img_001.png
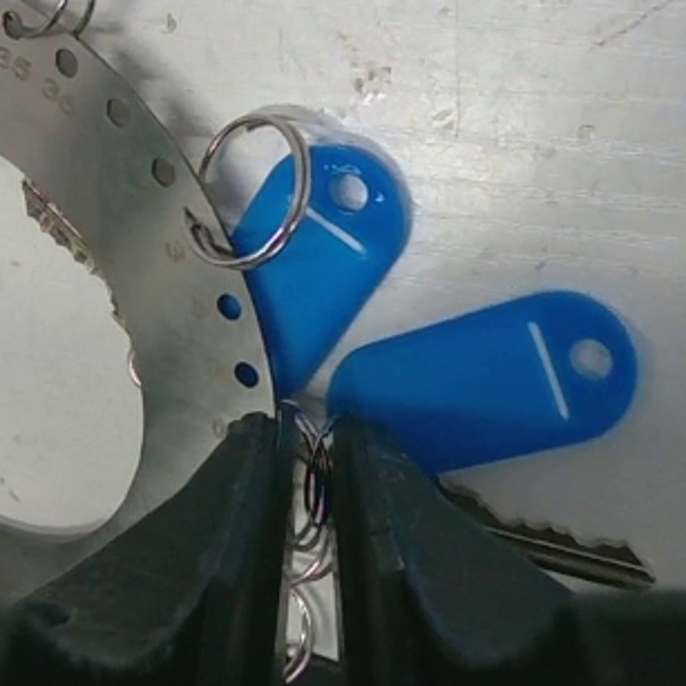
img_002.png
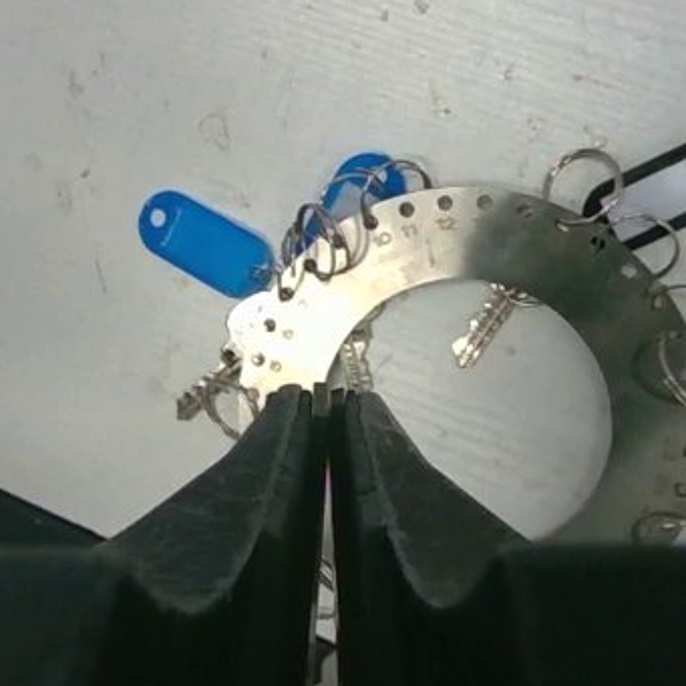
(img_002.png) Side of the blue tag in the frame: left.
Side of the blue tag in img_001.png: right.
